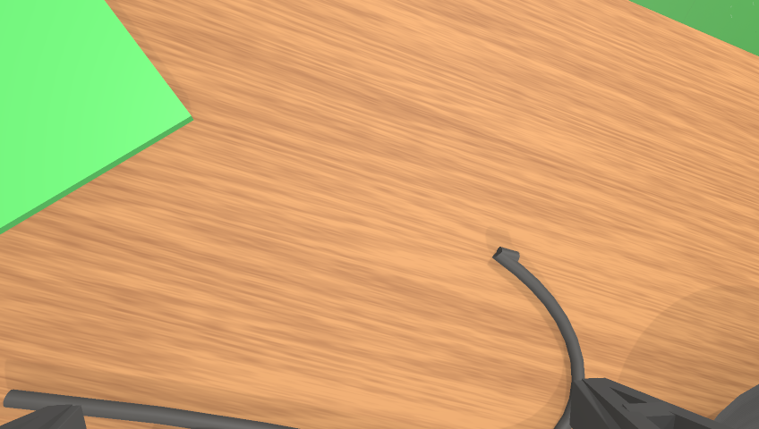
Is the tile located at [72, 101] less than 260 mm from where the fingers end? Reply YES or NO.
YES.
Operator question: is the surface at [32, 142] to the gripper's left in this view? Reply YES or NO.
YES.
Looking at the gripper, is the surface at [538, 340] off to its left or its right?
Should be right.
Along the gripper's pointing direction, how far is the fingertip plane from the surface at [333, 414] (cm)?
About 9.9 cm along the axis.
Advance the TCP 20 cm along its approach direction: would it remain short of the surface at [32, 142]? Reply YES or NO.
NO.
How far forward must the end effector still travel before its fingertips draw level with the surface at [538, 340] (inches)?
5.1 in ahead.
